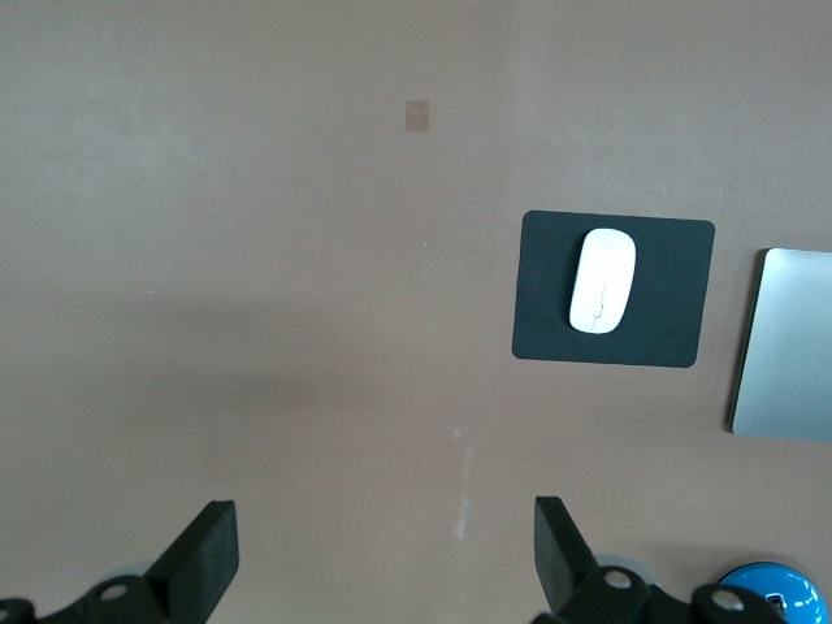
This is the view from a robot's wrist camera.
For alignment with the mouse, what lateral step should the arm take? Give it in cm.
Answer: 20.7 to the right
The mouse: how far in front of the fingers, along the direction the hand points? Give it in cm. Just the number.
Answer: 37.4
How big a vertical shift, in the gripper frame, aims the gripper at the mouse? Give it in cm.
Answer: 9.8 up
